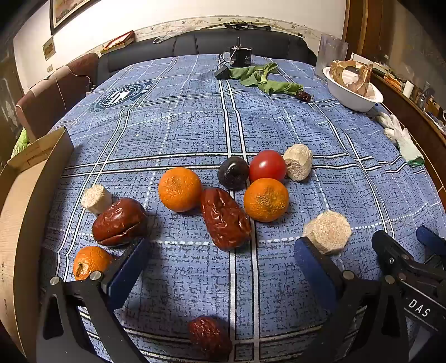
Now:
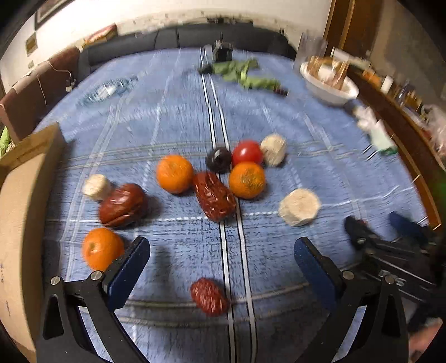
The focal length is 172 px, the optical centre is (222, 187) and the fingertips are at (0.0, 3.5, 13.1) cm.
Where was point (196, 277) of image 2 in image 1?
[197, 312]
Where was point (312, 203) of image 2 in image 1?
[341, 229]
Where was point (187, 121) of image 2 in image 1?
[200, 128]
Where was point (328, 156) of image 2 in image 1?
[357, 170]
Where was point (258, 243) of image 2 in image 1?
[275, 277]
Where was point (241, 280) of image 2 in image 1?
[249, 319]
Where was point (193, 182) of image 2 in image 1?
[200, 200]
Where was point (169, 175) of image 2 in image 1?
[172, 192]
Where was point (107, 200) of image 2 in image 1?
[103, 215]
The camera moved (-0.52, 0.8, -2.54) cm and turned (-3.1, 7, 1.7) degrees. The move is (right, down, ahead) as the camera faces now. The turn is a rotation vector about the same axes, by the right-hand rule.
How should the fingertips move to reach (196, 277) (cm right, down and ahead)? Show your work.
Match in image 1: (197, 312)
Lens distortion: too large to triangulate
Depth by eye: about 11.2 cm
Right of the camera: about -1.9 cm
Down from the camera: about 6.5 cm
Offset = (right, down, depth) - fingertips = (-1.9, 6.5, 11.2) - (0.0, 3.5, 13.1) = (-1.9, 3.0, -1.9) cm
Between the fingers? no
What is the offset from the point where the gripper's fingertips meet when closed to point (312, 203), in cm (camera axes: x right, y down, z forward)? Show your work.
Match in image 1: (341, 229)
Lens distortion: too large to triangulate
Depth by eye: about 13.0 cm
Right of the camera: about 7.5 cm
Down from the camera: about 1.3 cm
Offset = (right, down, depth) - fingertips = (7.5, 1.3, 13.0) - (0.0, 3.5, 13.1) = (7.5, -2.2, -0.1) cm
Between the fingers? no
